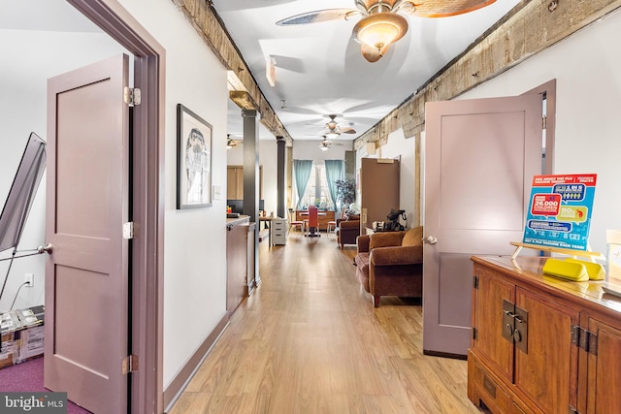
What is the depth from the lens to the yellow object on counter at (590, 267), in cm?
131.2
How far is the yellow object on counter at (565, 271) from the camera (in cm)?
131.0
